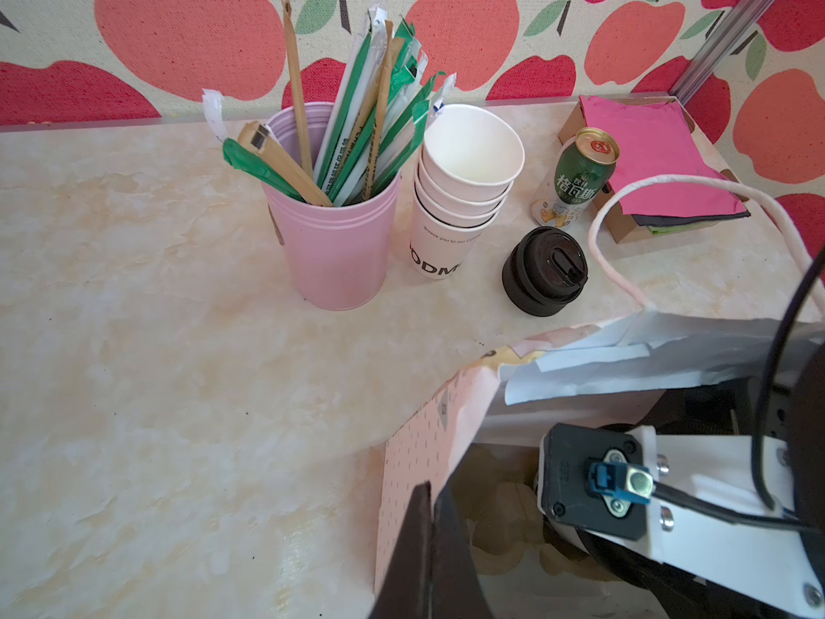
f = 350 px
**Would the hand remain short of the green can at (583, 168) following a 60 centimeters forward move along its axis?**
No.

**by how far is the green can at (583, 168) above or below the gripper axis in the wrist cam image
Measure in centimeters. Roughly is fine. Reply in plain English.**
You need 4 centimeters up.

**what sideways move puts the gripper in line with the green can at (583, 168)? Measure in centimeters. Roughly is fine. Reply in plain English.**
My estimate is 18 centimeters to the right.

